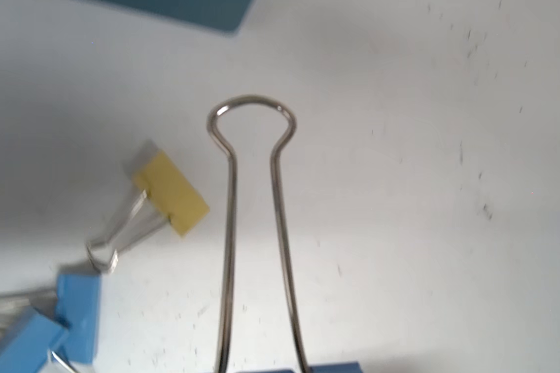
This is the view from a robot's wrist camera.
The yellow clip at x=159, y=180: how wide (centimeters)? 2.8
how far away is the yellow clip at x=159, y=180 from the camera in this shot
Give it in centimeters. 22.6
